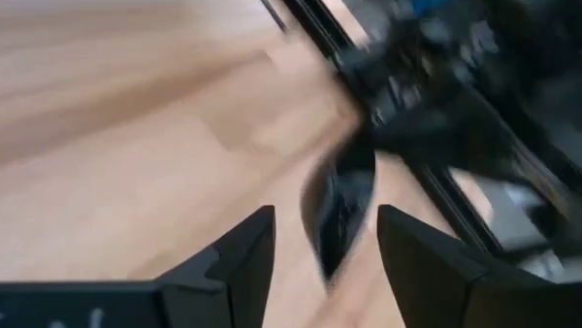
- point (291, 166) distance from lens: 36.7 centimetres
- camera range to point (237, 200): 30.8 centimetres
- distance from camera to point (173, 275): 6.3 centimetres
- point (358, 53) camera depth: 51.4 centimetres
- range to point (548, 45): 15.7 centimetres
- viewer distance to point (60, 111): 25.2 centimetres
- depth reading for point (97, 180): 24.6 centimetres
